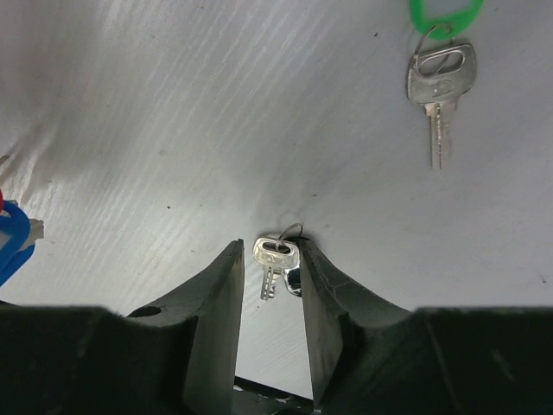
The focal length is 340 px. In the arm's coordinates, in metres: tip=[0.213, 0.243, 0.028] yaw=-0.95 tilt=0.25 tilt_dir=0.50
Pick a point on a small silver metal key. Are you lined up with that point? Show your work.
Small silver metal key: pixel (438, 90)
Going straight down, the gripper lands at: (271, 218)
Gap right in the image ~ 0.064 m
Gap up in the image ~ 0.064 m
Image right, in the arm's axes = (cos(yaw), sin(yaw)) = (cos(-0.95), sin(-0.95)) = (0.582, -0.813)
Image up, in the arm's axes = (-sin(yaw), cos(yaw)) = (0.813, 0.582)
Move = gap right * image right + gap up * image up = 0.064 * (0.582, -0.813) + 0.064 * (0.813, 0.582) = (0.089, -0.015) m
New position = tip + move = (0.213, 0.243) + (0.089, -0.015) = (0.302, 0.228) m
Distance to move = sqrt(0.089**2 + (-0.015)**2) = 0.090 m
Lined up (within 0.02 m)? 0.090 >= 0.02, so no
